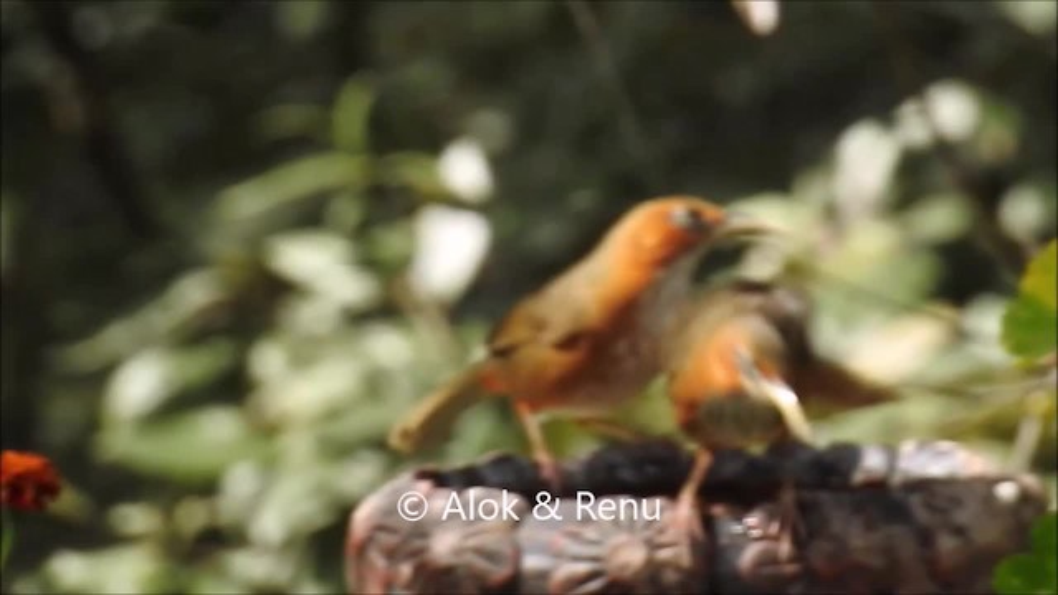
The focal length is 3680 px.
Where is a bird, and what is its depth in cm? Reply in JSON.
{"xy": [584, 328], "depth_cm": 179.5}
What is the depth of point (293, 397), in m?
2.366
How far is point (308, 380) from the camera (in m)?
2.372
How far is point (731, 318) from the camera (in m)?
1.761
